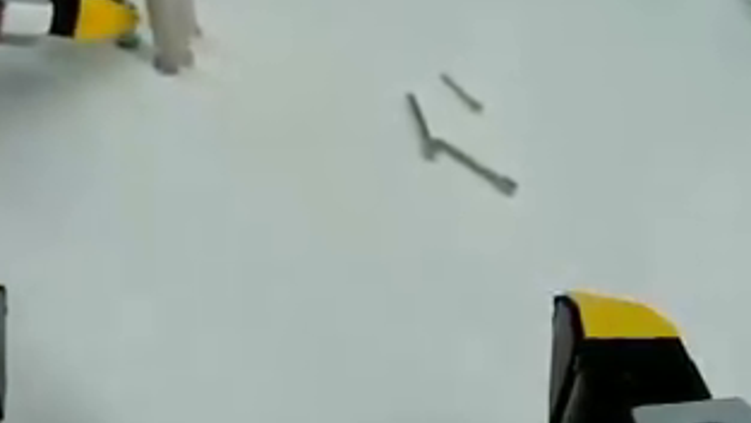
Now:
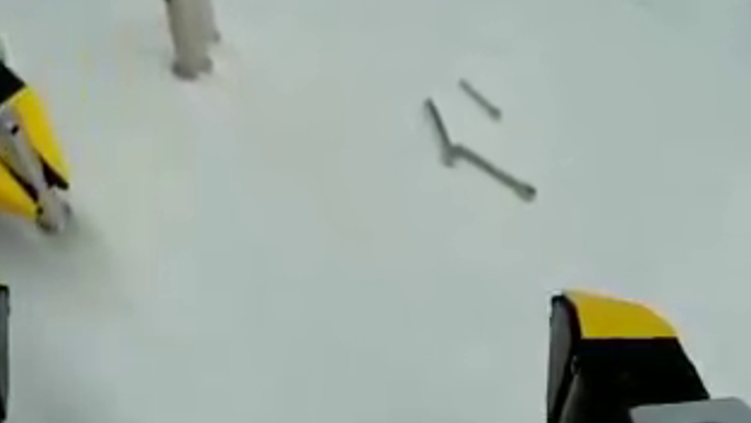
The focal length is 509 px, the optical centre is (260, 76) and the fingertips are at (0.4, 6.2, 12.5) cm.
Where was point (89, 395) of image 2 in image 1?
[78, 393]
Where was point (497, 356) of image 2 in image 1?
[481, 353]
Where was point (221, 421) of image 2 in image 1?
[205, 419]
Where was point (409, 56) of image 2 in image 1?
[389, 50]
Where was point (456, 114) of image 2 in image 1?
[437, 108]
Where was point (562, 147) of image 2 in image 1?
[544, 141]
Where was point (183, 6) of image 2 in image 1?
[163, 0]
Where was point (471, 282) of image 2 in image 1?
[453, 278]
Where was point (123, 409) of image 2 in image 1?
[110, 407]
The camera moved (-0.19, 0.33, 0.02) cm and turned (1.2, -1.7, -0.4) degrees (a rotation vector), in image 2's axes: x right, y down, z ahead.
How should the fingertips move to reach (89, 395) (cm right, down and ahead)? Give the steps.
Match in image 1: (78, 393)
Lens distortion: too large to triangulate
Depth by eye ≈ 15.9 cm
Right of the camera ≈ -6.5 cm
Down from the camera ≈ 12.2 cm
Offset = (right, down, depth) - fingertips = (-6.5, 12.2, 15.9) - (0.4, 6.2, 12.5) = (-6.9, 6.0, 3.4) cm
Would closing now pinch that exact spot? no
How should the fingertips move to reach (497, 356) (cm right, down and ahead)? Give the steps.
Match in image 1: (481, 353)
Lens distortion: too large to triangulate
Depth by eye ≈ 15.8 cm
Right of the camera ≈ 9.1 cm
Down from the camera ≈ 10.7 cm
Offset = (right, down, depth) - fingertips = (9.1, 10.7, 15.8) - (0.4, 6.2, 12.5) = (8.7, 4.5, 3.3) cm
Would closing now pinch that exact spot? no
